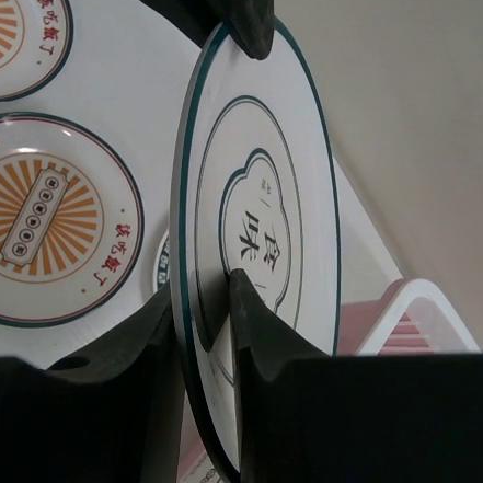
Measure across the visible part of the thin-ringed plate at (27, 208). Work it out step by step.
Physical size ≈ 17.7 cm
Edges: (26, 113), (26, 325)
Size in pixels = 325 − 113 = 212 px
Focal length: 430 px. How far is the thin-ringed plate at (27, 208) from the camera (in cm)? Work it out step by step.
Depth = focal length × physical size ÷ size in pixels = 430 × 17.7 ÷ 212 = 35.9 cm
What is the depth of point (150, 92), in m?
0.45
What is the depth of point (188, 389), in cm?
10.3
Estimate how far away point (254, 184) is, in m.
0.17
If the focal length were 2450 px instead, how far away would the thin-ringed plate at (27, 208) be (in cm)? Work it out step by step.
Depth = focal length × physical size ÷ size in pixels = 2450 × 17.7 ÷ 212 = 204.6 cm
